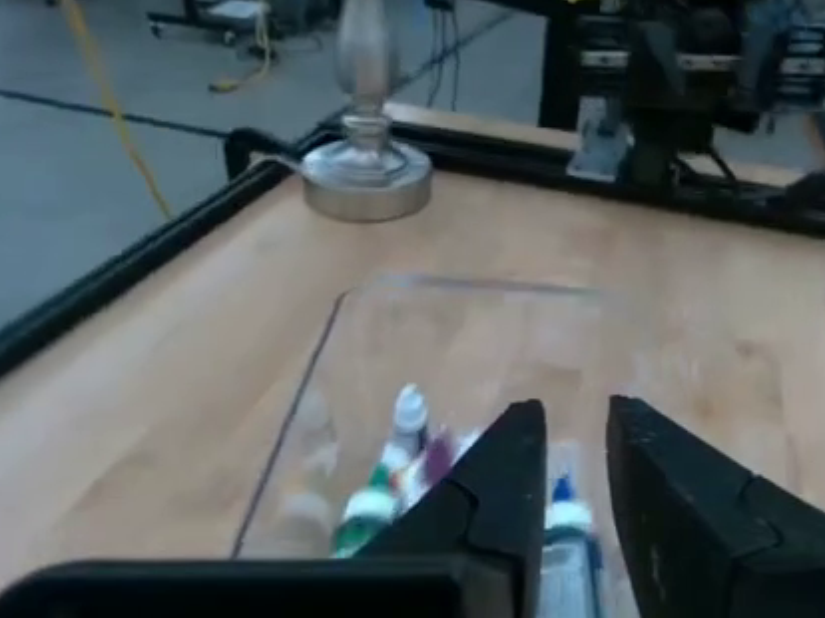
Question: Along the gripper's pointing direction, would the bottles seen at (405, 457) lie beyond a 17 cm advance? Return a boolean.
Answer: true

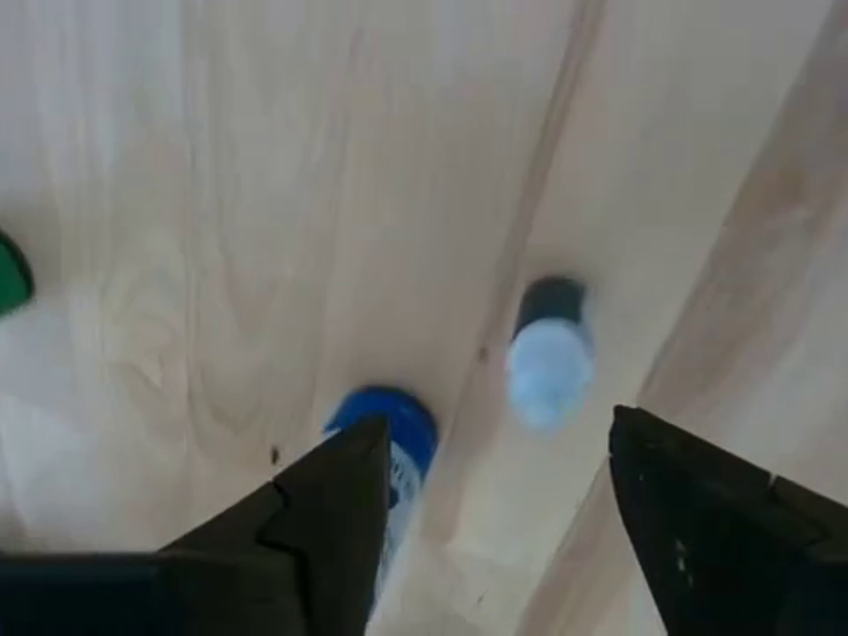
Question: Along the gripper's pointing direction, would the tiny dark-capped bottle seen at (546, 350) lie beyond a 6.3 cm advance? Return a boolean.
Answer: false

